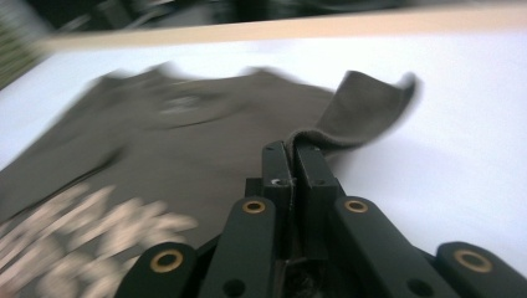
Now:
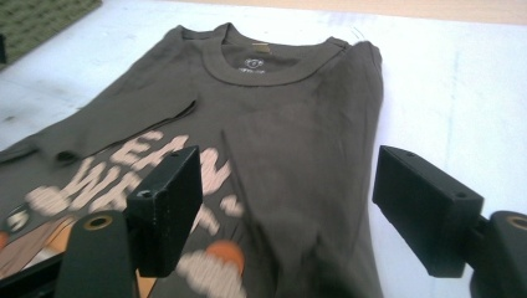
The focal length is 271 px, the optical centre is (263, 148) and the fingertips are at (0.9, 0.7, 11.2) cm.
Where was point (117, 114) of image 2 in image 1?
[38, 174]
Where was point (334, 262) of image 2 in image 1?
out of view
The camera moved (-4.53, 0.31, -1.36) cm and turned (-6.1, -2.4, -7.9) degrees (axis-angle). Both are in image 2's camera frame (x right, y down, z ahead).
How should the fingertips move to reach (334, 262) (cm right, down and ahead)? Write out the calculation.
Match in image 1: out of view, so can't triangulate
Depth ≈ 12.6 cm
Right of the camera = (x - centre x) * depth / focal length = (334 - 263) * 12.6 / 271 = 3.3 cm
Down from the camera = (y - centre y) * depth / focal length = (262 - 148) * 12.6 / 271 = 5.3 cm
Offset = (right, down, depth) - fingertips = (3.3, 5.3, 12.6) - (0.9, 0.7, 11.2) = (2.4, 4.6, 1.4) cm
Between the fingers? no
